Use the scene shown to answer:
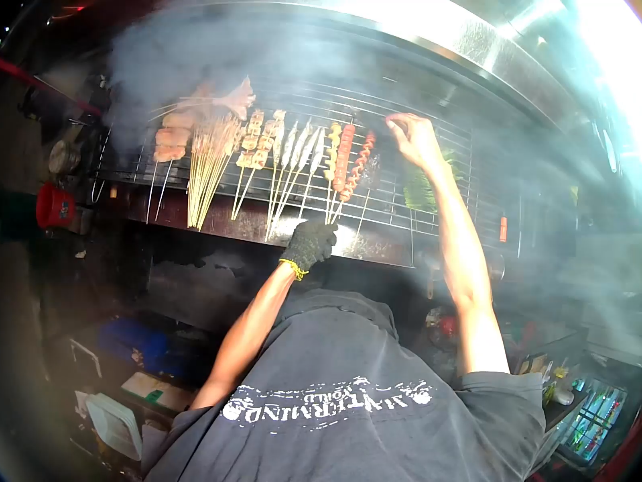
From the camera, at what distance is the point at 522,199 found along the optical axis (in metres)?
0.61

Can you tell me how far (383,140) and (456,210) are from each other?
28.6 centimetres

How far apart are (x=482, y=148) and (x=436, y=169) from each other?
39.1 cm

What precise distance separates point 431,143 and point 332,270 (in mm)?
1162

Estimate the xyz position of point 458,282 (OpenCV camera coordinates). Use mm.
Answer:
(237, 71, 374)

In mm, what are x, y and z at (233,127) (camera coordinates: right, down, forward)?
(-213, -276, 530)

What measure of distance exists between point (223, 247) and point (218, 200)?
2.321ft

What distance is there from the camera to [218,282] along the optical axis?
133.3 centimetres

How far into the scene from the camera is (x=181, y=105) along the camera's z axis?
501mm

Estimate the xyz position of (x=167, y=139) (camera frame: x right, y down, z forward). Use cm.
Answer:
(-39.4, -26.3, 50.8)

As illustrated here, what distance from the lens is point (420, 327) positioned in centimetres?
159.7

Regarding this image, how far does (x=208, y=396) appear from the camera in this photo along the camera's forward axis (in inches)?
11.14

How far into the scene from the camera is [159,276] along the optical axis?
1278mm

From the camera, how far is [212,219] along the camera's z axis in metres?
0.70

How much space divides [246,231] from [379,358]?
51.8cm

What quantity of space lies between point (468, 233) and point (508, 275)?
0.61 m

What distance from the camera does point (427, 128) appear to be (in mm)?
391

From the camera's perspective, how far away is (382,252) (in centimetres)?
75.9
